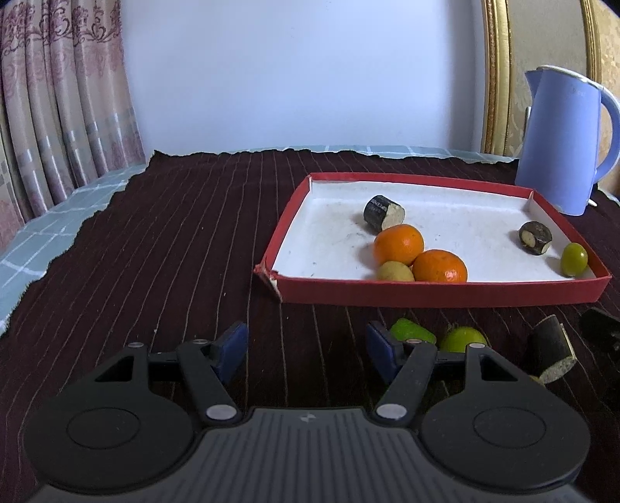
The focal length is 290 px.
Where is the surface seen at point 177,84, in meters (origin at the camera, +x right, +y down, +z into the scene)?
(-0.459, -0.611, 0.813)

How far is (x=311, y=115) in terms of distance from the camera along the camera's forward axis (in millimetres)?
812

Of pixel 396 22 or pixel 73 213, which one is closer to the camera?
pixel 73 213

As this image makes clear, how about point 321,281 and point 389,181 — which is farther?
point 389,181

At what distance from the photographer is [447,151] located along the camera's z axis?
557 mm

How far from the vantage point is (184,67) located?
0.771 metres

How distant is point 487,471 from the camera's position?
0.034m

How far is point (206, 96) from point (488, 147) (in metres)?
0.885

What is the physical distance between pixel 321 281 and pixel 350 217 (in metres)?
0.146

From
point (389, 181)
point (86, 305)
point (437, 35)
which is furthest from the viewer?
point (437, 35)

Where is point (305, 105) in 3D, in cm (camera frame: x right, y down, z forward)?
(-0.6, -46.4, 79.4)

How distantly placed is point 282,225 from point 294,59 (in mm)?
720

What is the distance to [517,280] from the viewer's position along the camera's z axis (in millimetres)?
216

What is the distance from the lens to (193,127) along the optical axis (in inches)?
35.69

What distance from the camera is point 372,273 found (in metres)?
0.242

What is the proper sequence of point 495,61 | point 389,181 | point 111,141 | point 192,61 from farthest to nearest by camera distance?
1. point 111,141
2. point 192,61
3. point 495,61
4. point 389,181

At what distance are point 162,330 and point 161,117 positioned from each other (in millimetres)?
1009

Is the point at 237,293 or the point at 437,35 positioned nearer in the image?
the point at 237,293

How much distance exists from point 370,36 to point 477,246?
710 mm

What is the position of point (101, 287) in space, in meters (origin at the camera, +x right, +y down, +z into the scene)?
(-0.216, 0.031, 0.248)

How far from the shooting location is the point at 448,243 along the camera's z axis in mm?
268

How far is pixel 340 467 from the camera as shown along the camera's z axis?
0.137 feet

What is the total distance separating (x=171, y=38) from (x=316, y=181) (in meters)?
0.905
